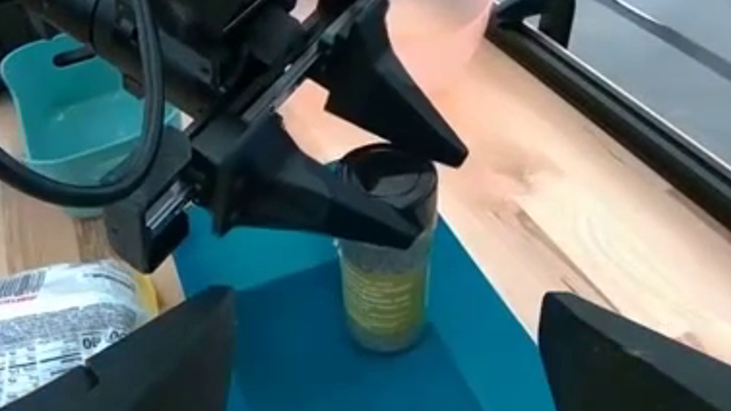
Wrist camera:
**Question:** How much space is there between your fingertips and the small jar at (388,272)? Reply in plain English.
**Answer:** The separation between the fingertips and the small jar at (388,272) measures 17.3 centimeters.

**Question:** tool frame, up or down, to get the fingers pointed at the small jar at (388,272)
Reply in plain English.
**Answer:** For pointing at the small jar at (388,272), the required vertical shift in the gripper's frame is down.

